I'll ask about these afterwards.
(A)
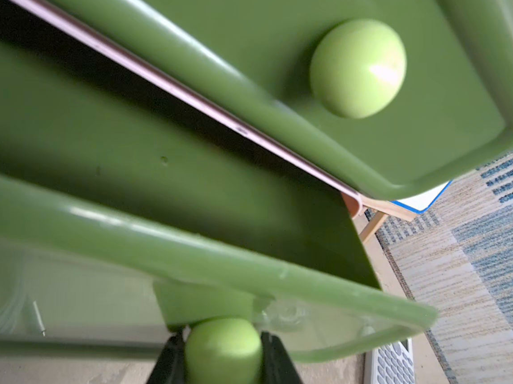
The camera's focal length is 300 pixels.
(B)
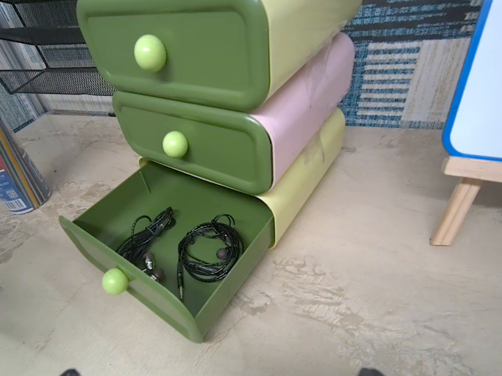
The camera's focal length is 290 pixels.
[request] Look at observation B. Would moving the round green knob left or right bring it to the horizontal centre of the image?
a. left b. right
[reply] b.
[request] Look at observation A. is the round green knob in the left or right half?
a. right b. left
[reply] a.
